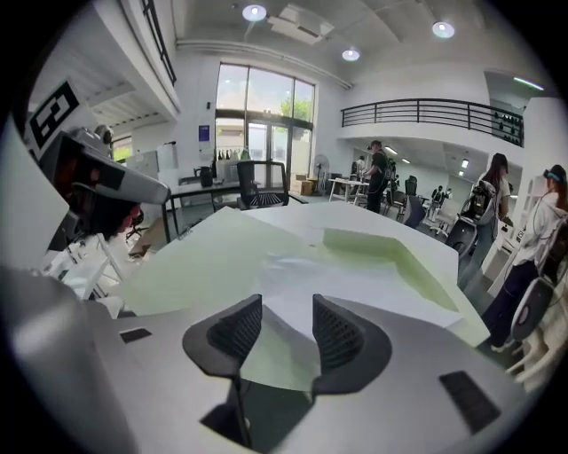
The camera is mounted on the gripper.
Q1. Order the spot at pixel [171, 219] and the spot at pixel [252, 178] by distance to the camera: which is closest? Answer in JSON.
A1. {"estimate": "spot at pixel [252, 178]"}

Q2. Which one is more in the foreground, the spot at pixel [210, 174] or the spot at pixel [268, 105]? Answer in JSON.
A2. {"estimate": "spot at pixel [210, 174]"}

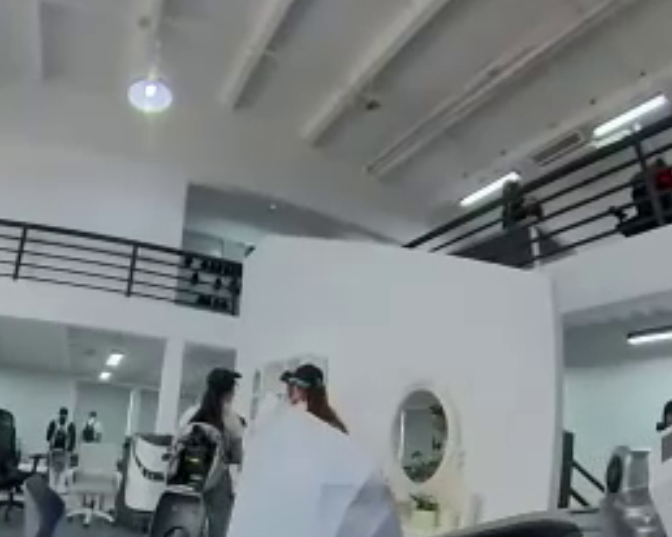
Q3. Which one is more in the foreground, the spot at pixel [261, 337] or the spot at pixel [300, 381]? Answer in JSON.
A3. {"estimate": "spot at pixel [300, 381]"}

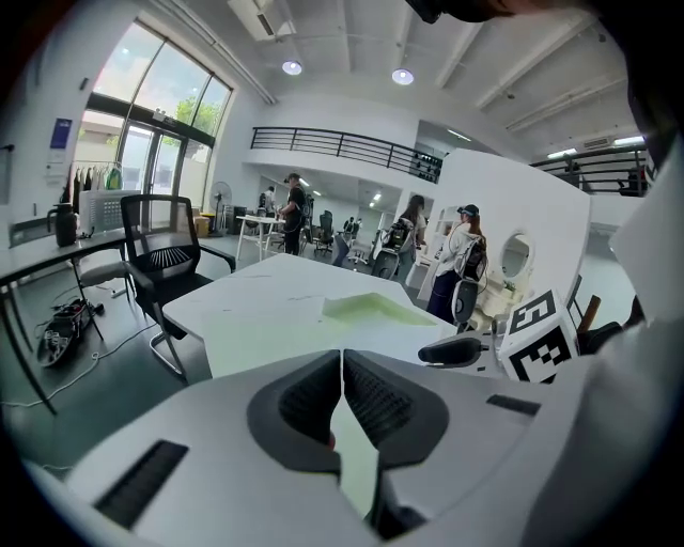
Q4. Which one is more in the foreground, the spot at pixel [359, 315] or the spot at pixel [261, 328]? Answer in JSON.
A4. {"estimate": "spot at pixel [261, 328]"}

